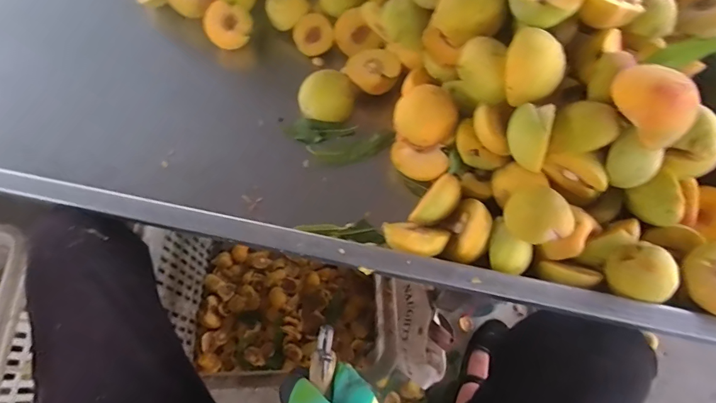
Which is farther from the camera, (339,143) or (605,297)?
(339,143)

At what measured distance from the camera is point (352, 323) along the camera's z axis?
2.357ft

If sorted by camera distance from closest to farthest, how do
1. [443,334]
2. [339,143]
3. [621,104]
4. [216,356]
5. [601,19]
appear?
[621,104]
[601,19]
[339,143]
[443,334]
[216,356]

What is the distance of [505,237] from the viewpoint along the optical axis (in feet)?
1.234

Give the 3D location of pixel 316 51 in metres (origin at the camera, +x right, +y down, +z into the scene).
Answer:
(-0.054, -0.196, 0.540)

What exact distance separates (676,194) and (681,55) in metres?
0.138

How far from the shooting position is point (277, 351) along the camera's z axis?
71.3cm

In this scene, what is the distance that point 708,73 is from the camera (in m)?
0.466

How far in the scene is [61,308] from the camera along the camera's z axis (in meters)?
0.391

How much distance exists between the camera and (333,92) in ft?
1.617

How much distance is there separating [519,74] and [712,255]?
23.3 cm

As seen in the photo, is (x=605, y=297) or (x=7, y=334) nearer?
(x=605, y=297)

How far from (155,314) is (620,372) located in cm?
45.9

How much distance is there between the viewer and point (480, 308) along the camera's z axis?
0.586m

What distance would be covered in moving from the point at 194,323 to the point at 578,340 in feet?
2.011

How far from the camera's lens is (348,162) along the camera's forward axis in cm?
47.8

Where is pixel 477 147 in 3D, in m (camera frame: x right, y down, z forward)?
(0.120, -0.055, 0.415)

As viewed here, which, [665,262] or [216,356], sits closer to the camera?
[665,262]

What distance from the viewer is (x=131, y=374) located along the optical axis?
1.276ft

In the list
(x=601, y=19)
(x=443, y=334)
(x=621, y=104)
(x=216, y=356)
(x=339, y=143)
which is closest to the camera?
(x=621, y=104)

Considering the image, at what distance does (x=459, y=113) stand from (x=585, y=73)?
11.8 centimetres

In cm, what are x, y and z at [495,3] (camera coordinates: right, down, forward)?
(12.8, -18.4, 38.3)

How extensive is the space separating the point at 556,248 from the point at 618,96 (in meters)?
0.140
